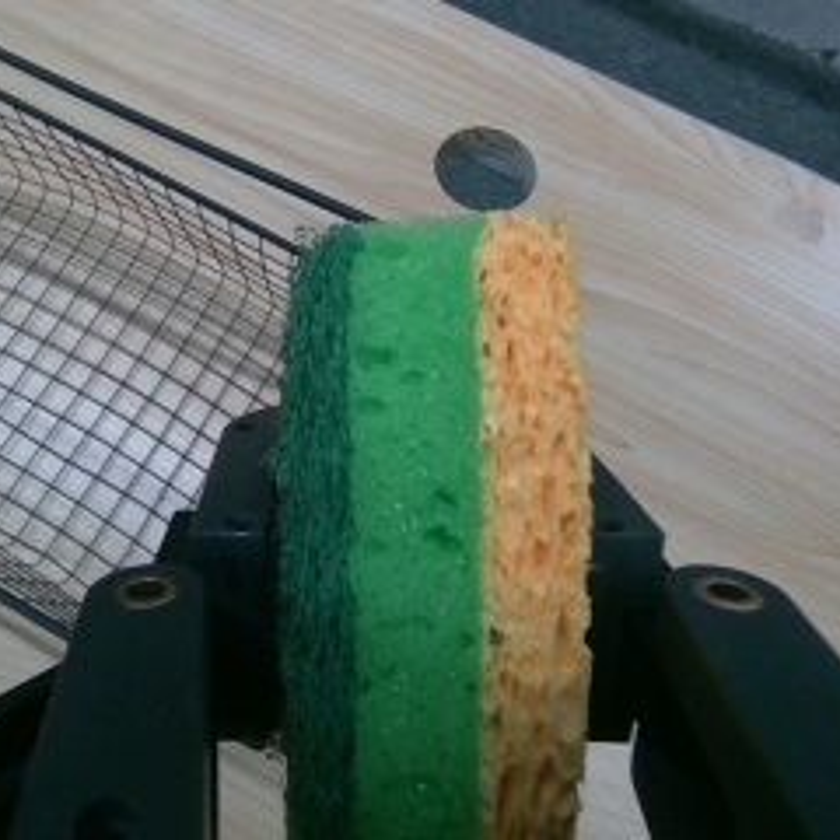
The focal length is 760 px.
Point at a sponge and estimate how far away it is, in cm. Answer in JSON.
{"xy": [435, 474], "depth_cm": 6.4}
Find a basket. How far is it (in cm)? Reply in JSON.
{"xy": [5, 435], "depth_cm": 31.0}
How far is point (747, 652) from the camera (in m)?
0.063
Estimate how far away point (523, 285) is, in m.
0.067
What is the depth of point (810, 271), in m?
0.357
